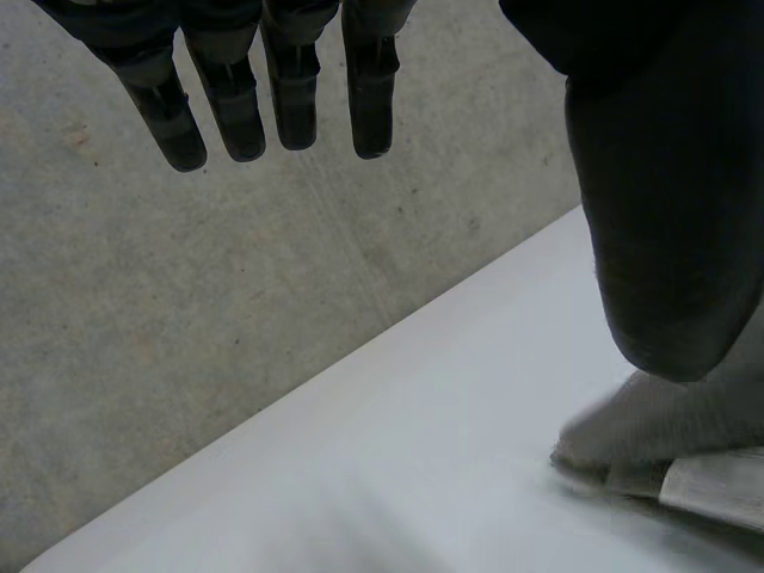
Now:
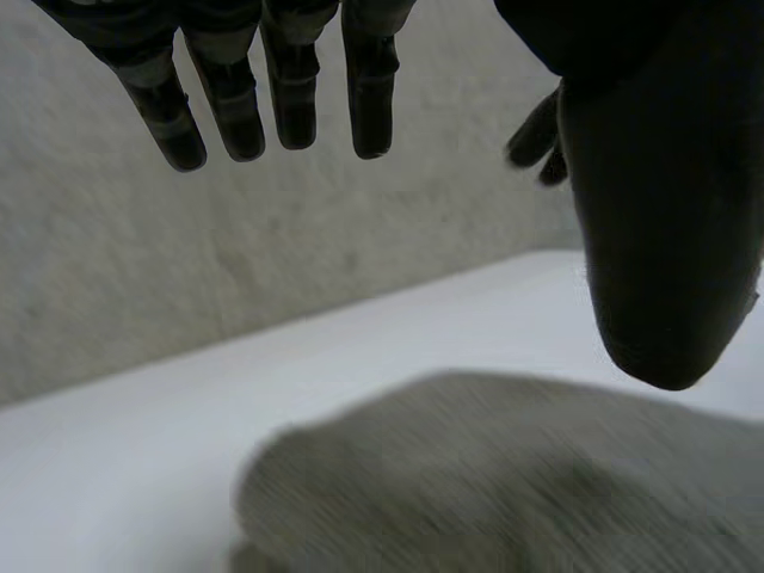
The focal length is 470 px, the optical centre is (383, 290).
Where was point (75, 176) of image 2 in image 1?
[236, 218]
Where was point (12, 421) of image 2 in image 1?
[256, 431]
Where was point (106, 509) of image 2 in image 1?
[400, 473]
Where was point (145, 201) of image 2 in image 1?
[293, 223]
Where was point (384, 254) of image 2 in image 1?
[500, 211]
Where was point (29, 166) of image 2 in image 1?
[202, 220]
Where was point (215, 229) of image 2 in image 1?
[353, 231]
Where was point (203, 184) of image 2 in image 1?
[334, 194]
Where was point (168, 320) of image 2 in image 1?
[338, 321]
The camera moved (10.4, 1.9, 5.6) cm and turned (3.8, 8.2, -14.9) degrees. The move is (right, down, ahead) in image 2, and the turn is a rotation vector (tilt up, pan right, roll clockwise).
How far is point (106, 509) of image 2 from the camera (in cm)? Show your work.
Match in image 1: (400, 473)
Lens distortion: small
Without the rotation = (400, 473) rotated by (-3.8, -8.2, 14.9) degrees = (279, 501)
Disparity in x = 279 - 106 = 173 px
Pixels from centre = 279 - 383 = -104 px
Depth = (focal length * move right - pixels from centre * move ahead) / disparity = (470 * 10.4 - (-104) * 5.6) / 173 = (4888 - (-582.4)) / 173 = 5470.4 / 173 = 31.6 cm
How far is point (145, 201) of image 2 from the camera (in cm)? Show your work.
Match in image 1: (293, 223)
Lens distortion: small
Without the rotation = (293, 223) rotated by (-3.8, -8.2, 14.9) degrees = (240, 222)
Disparity in x = 240 - 145 = 95 px
Pixels from centre = 240 - 383 = -143 px
Depth = (focal length * move right - pixels from centre * move ahead) / disparity = (470 * 10.4 - (-143) * 5.6) / 95 = (4888 - (-800.8)) / 95 = 5688.8 / 95 = 59.9 cm
